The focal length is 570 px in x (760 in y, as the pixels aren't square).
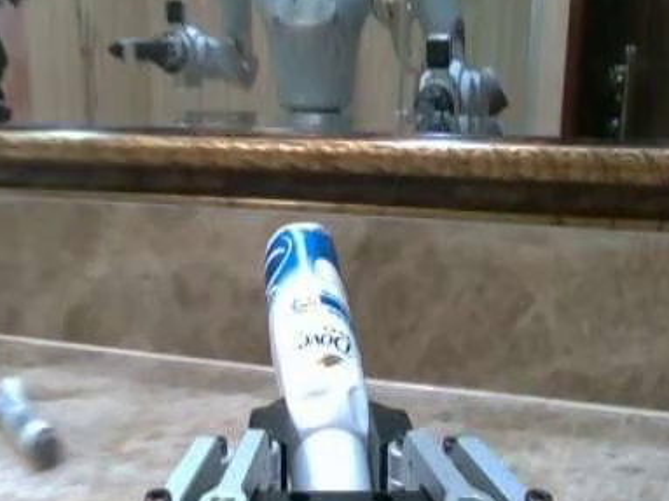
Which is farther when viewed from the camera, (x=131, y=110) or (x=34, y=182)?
(x=131, y=110)

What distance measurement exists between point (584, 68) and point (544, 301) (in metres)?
1.085

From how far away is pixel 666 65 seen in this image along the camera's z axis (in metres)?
1.186

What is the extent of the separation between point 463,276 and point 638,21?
108.6cm

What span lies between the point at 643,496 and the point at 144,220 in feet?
1.533

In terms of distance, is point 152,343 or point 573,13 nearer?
point 152,343

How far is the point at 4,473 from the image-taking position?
0.430 metres

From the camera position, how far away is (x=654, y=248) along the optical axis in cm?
48.2

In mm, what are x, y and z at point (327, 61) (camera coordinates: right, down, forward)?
(-18, -315, 1263)

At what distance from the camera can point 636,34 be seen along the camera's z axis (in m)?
1.349

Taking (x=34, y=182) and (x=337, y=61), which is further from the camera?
(x=337, y=61)

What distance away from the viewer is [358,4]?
126.9 cm

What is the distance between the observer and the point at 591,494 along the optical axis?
0.418m

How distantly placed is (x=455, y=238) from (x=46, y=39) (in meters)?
2.137

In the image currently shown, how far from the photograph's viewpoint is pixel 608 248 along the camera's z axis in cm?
49.0

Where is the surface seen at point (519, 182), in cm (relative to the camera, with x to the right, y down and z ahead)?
(15.6, -4.3, 49.2)

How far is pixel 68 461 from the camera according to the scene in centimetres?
44.5

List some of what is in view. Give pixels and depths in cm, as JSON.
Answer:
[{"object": "white-blue tube", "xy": [315, 346], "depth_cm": 23.3}]
